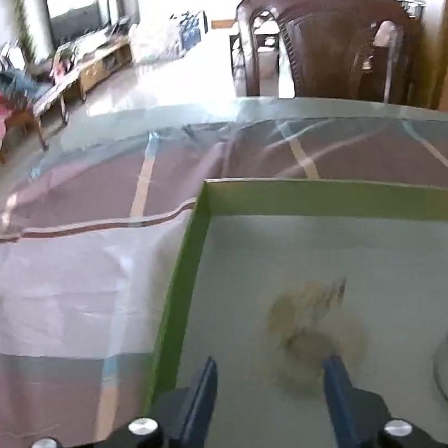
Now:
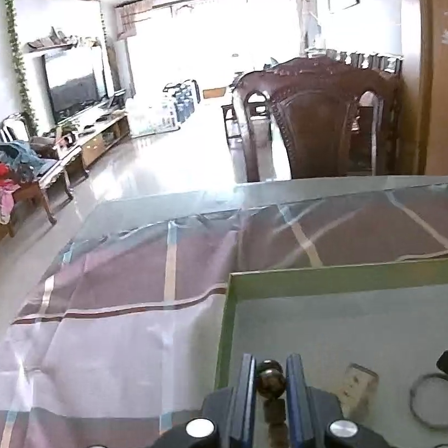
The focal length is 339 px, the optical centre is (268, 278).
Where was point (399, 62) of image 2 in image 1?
[420, 8]
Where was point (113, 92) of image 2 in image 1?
[117, 20]
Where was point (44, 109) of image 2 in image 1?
[42, 36]
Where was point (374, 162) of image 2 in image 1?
[387, 97]
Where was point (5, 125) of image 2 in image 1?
[1, 54]
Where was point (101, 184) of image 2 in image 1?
[98, 109]
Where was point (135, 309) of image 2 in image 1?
[96, 227]
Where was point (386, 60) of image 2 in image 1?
[407, 4]
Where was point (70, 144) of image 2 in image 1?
[67, 70]
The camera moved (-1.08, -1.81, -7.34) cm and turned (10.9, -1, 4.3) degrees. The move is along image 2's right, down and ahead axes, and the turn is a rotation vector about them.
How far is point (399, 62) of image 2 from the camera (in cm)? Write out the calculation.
In image 1: (420, 8)
Lens distortion: too large to triangulate
Depth by eye: about 201.5 cm
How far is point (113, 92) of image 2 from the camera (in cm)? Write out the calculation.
In image 1: (117, 20)
Lens distortion: too large to triangulate
Depth by eye: about 437.6 cm
